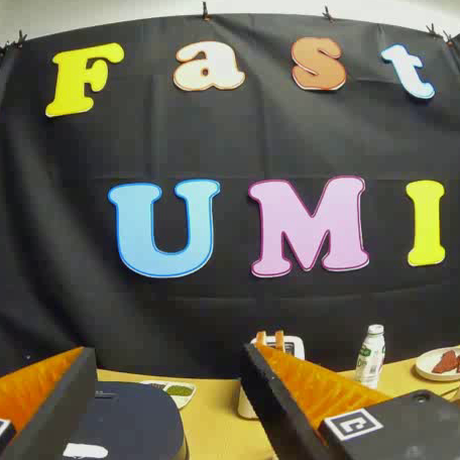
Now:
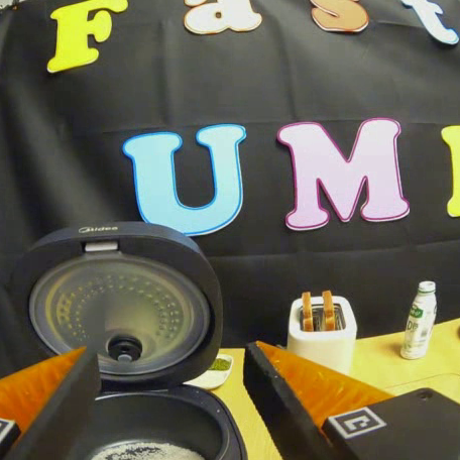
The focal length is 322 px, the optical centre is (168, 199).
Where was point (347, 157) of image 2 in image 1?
[312, 213]
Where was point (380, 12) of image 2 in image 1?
[359, 69]
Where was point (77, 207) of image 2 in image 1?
[62, 244]
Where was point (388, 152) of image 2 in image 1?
[352, 208]
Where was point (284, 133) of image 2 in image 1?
[255, 189]
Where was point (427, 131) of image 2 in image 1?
[391, 187]
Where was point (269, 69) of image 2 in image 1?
[247, 127]
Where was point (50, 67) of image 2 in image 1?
[48, 111]
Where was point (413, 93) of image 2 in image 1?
[382, 150]
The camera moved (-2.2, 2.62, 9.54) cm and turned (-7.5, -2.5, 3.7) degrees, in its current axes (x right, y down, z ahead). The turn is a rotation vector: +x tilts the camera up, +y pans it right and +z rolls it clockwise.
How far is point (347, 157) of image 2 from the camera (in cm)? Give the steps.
In image 1: (312, 213)
Lens distortion: too large to triangulate
Estimated depth ≈ 76.3 cm
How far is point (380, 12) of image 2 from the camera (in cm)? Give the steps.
In image 1: (359, 69)
Lens distortion: too large to triangulate
Estimated depth ≈ 69.9 cm
